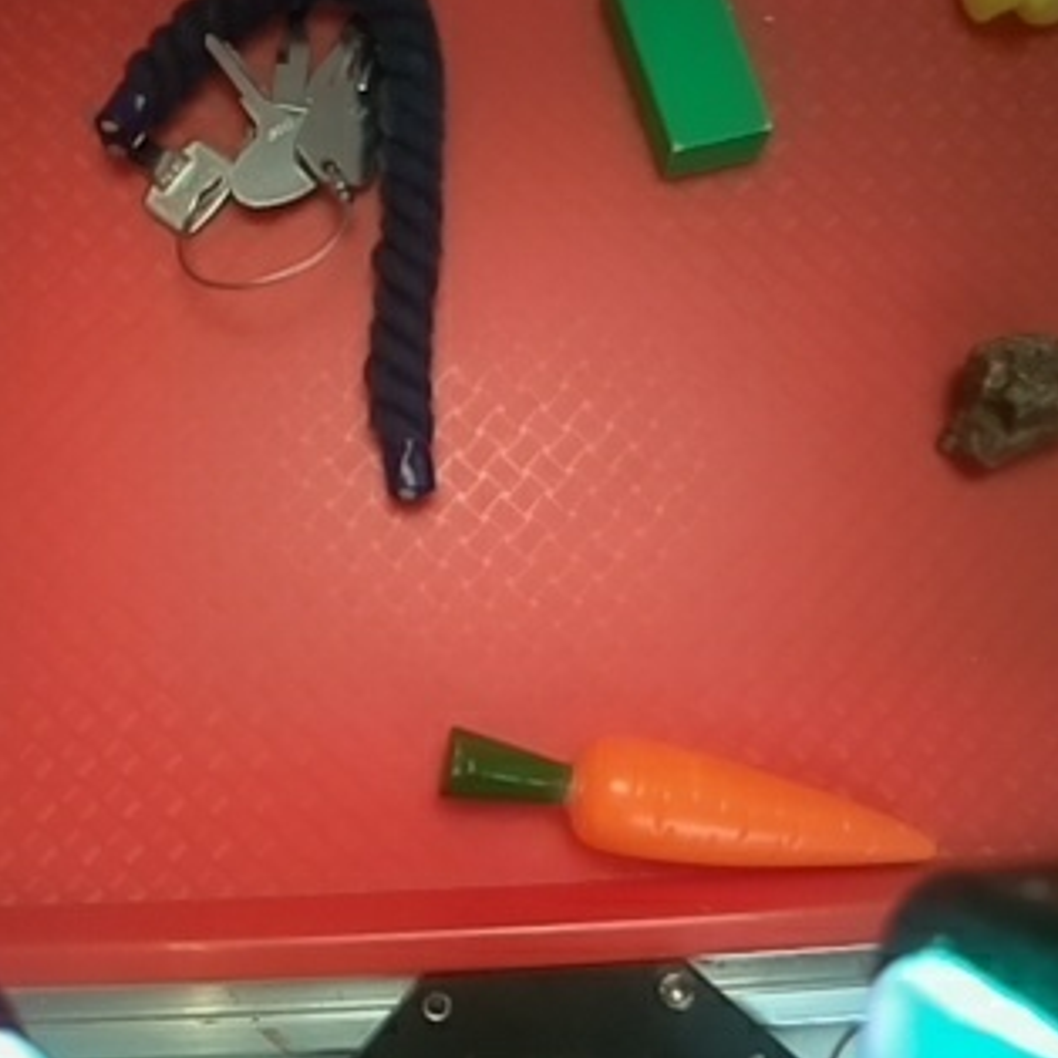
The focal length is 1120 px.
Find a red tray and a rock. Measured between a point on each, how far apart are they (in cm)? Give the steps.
Red tray: at (466, 867), depth ≈ 29.1 cm
Rock: at (1012, 402), depth ≈ 29.5 cm
Gap in the image plane ≈ 19.2 cm
Depth gap = 29.5 - 29.1 = 0.4 cm
Total distance = √(gap in the image plane² + depth gap²) = √(19.2² + 0.4²) = 19.2 cm
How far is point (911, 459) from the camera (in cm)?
30.4
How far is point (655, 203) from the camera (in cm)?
31.0
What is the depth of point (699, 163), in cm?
30.7
